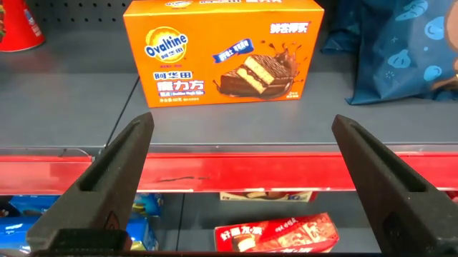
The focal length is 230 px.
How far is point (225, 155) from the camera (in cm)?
22.8
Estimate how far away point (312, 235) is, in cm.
48.7
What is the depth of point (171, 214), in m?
0.615
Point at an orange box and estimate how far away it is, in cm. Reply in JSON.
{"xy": [222, 49], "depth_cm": 23.3}
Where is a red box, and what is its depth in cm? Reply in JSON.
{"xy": [278, 234], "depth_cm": 48.7}
